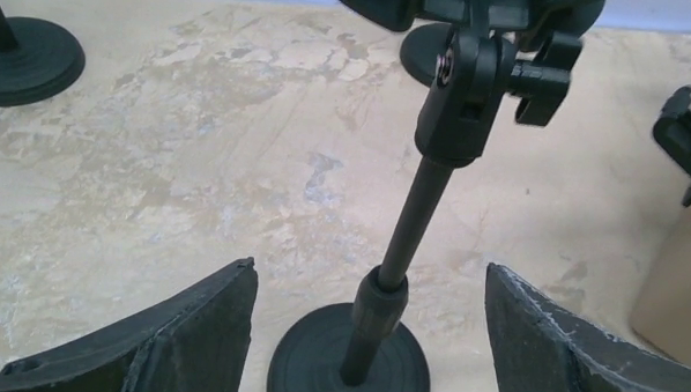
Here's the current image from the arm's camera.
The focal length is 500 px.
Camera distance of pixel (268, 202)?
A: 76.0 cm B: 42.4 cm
B
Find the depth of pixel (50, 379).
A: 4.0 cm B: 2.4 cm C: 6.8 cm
C
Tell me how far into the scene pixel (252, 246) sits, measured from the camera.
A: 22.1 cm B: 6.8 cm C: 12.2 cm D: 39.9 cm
D
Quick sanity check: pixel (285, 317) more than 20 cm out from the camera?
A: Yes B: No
A
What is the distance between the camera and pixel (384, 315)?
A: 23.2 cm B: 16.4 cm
A
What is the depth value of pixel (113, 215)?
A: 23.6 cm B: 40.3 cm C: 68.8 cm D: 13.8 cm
B
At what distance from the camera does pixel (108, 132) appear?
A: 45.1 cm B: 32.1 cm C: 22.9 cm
A
